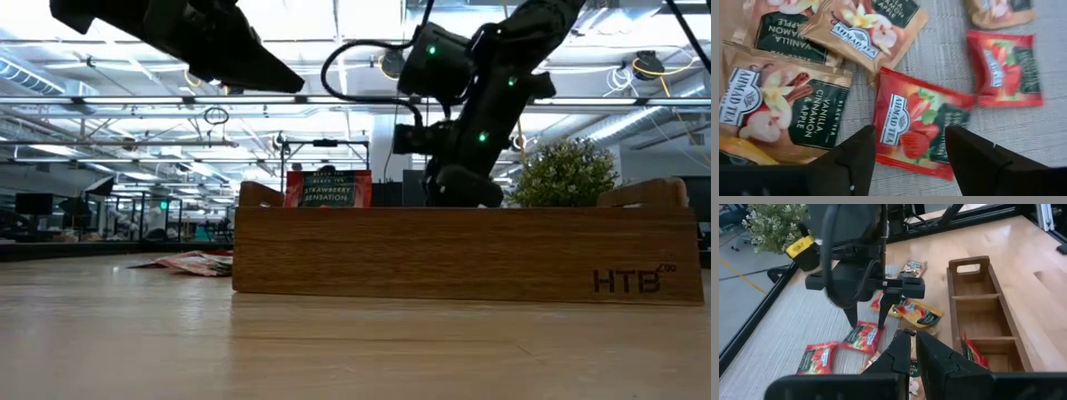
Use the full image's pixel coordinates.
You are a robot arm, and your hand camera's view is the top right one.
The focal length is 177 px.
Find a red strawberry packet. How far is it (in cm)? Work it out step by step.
Location: (921, 133)
Edges: (903, 168), (929, 83)
Size in the image = √((929 − 903)² + (168 − 83)²) = 89 px
Physical size ≈ 6.4 cm
Distance from the camera = focal length × physical size / size in the image = 177 × 6.4 / 89 = 12.7 cm
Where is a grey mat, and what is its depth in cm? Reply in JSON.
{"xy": [1056, 130], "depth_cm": 15.9}
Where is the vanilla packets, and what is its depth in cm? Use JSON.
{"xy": [789, 109], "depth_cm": 11.2}
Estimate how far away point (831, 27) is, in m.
0.12
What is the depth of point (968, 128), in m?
0.14
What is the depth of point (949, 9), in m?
0.15
